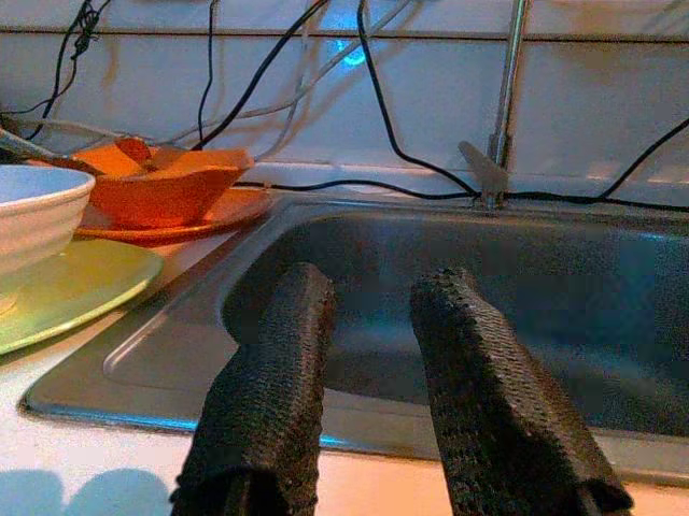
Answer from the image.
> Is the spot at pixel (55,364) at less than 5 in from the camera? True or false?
false
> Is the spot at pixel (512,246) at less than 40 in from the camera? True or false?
true
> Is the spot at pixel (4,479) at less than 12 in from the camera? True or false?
true
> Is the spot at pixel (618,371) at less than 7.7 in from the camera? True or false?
false
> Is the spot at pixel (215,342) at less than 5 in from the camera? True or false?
false
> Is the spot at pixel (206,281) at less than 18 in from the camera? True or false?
true
